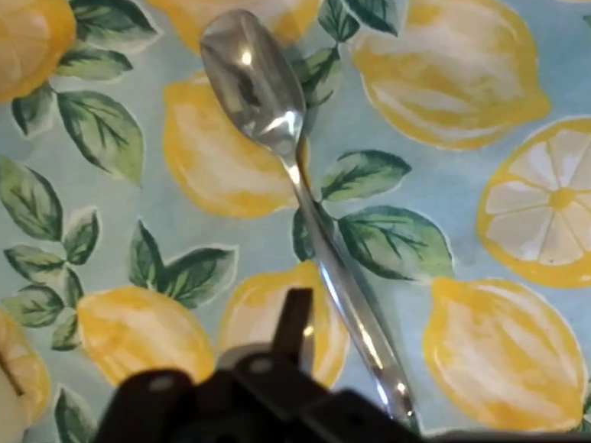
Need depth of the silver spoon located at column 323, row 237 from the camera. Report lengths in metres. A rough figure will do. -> 0.27 metres, roughly.
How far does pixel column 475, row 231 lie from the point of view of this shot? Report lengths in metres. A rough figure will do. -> 0.25 metres, roughly.
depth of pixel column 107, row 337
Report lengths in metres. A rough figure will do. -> That's 0.32 metres.
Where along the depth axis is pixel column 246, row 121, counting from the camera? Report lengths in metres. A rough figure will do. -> It's about 0.26 metres away.
